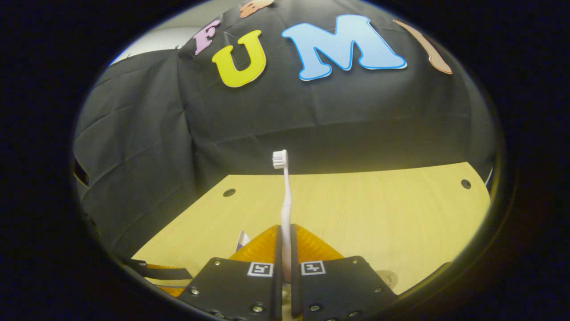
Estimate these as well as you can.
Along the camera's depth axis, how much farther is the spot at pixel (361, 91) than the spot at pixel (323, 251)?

24.2 cm

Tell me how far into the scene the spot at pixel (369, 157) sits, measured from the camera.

41.4 cm

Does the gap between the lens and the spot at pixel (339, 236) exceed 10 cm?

Yes

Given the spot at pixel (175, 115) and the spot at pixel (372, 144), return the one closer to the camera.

The spot at pixel (372, 144)

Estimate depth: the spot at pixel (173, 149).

69.7 cm

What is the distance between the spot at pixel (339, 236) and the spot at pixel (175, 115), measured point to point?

105.9 cm

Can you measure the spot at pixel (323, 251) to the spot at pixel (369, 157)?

42.4 cm

